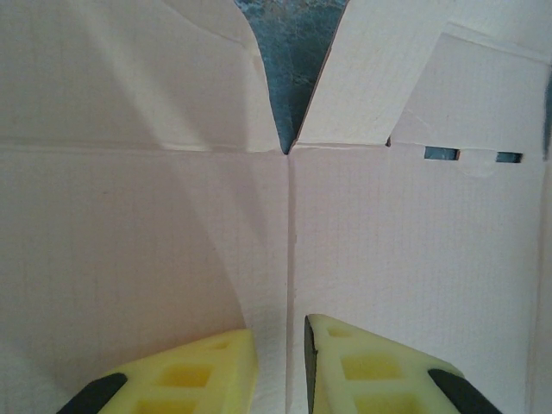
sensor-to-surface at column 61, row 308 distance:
7.2 cm
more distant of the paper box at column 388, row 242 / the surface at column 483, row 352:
The surface at column 483, row 352
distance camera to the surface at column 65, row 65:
6.8 cm
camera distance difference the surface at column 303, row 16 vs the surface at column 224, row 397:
3.8 cm
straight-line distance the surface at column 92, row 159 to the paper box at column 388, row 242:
9.3 cm
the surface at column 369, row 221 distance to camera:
11.1 cm
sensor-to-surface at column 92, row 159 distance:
7.2 cm
